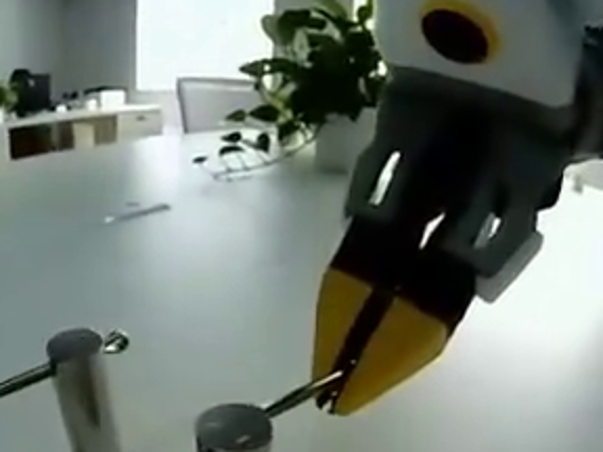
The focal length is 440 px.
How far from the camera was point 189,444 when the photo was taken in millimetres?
171

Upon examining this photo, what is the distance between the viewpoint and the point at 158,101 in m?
4.061

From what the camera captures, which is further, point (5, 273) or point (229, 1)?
point (229, 1)

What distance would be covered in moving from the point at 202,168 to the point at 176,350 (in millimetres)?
574

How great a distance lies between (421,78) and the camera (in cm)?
16.1

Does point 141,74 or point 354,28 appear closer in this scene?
point 354,28

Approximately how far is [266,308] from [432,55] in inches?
8.22

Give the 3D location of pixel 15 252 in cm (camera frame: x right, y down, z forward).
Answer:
(-26.5, 1.5, 35.4)

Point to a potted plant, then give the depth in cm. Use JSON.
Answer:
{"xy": [319, 59], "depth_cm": 77.3}

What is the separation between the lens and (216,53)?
3.497 meters

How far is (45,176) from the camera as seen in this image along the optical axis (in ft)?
2.250

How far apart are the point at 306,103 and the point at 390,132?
2.024ft

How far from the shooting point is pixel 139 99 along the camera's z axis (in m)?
4.222

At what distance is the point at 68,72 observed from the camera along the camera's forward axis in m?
4.922

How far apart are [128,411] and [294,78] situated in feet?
2.161

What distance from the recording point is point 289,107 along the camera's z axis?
2.513 ft

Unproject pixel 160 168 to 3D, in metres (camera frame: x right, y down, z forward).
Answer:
(-0.245, -0.107, 0.759)

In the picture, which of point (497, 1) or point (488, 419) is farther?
point (488, 419)
